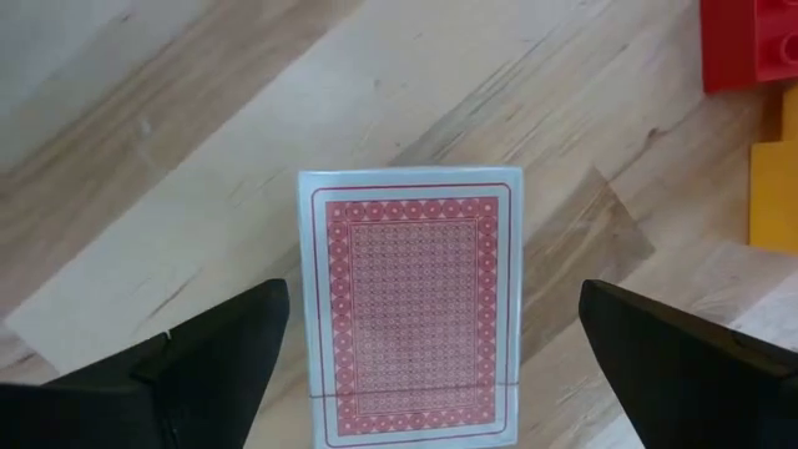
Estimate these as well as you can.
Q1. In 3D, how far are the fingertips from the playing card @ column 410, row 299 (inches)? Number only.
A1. 0.6

